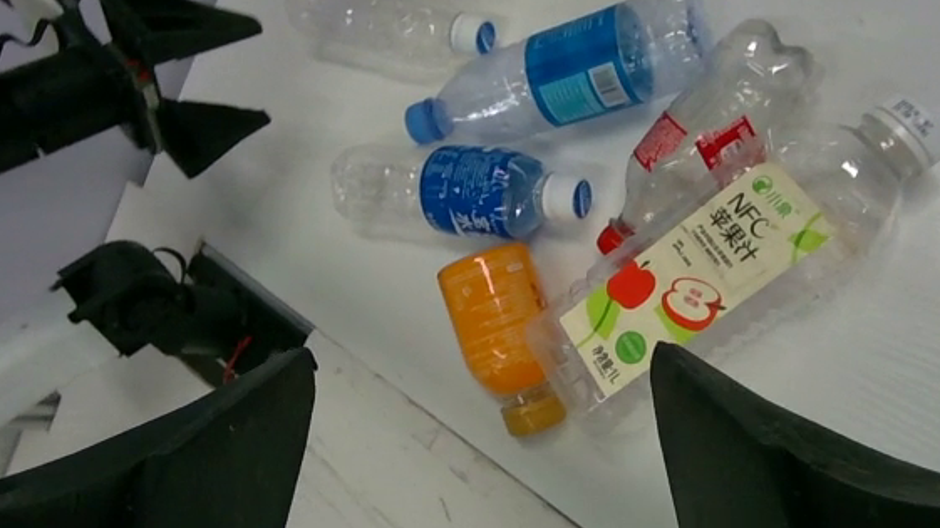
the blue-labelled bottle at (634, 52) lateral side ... right
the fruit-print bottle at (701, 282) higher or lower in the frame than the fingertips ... higher
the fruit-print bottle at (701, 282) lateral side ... right
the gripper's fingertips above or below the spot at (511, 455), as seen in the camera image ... above
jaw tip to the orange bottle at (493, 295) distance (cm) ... 25.8
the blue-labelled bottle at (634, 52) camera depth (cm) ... 39.4
